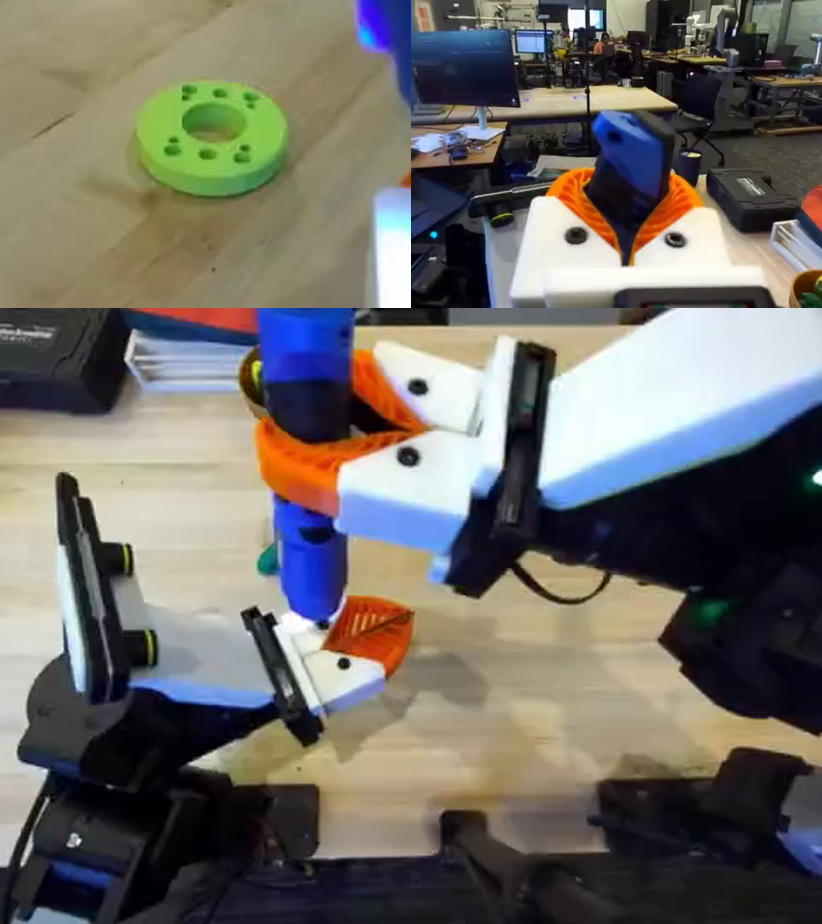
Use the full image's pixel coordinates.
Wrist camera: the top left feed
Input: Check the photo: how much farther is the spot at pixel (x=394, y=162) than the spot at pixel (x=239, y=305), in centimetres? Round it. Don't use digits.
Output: eight centimetres
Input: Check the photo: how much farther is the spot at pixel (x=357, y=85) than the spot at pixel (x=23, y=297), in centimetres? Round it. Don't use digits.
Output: thirteen centimetres
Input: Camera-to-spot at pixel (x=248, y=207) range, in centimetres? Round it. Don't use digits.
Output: thirty-nine centimetres
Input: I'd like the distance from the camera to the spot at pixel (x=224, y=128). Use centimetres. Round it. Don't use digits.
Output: forty-two centimetres
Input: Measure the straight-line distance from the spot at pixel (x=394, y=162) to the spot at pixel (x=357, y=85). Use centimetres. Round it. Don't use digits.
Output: eight centimetres
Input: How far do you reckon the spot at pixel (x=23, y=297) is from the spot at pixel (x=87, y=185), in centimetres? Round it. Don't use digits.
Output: eight centimetres
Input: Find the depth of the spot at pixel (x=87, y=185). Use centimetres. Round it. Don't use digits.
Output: forty centimetres
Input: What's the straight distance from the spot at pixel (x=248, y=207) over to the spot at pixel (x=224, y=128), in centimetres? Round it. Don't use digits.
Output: six centimetres
